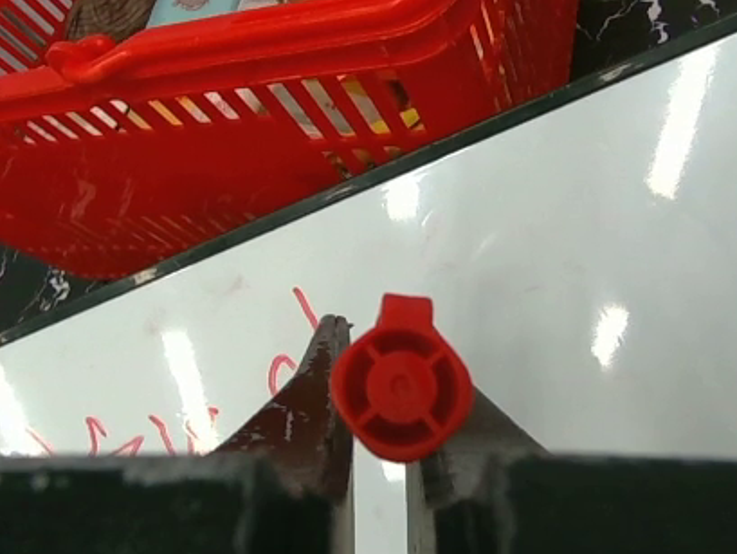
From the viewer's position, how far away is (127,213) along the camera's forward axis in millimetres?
417

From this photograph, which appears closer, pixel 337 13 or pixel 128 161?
pixel 337 13

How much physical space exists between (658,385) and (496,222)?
6.4cm

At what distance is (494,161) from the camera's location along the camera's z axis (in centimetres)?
21.0

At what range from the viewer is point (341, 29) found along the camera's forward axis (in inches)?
8.24

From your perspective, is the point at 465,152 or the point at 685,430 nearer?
the point at 685,430

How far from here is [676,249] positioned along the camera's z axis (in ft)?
0.630

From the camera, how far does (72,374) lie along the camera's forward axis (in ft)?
0.855

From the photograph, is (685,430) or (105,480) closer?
(105,480)

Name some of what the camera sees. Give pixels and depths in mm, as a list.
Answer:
- red marker (399,379): 80 mm
- board (678,260): 192 mm

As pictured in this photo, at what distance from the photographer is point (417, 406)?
79 millimetres

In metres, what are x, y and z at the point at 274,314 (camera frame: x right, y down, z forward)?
(-0.031, 0.012, 0.234)

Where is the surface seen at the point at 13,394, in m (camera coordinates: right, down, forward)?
(-0.132, 0.043, 0.268)

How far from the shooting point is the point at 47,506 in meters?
0.038

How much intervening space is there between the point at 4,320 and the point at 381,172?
1.648ft

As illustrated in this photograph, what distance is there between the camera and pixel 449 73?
0.235m

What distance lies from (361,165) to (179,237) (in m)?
0.174

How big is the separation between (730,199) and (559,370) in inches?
2.63
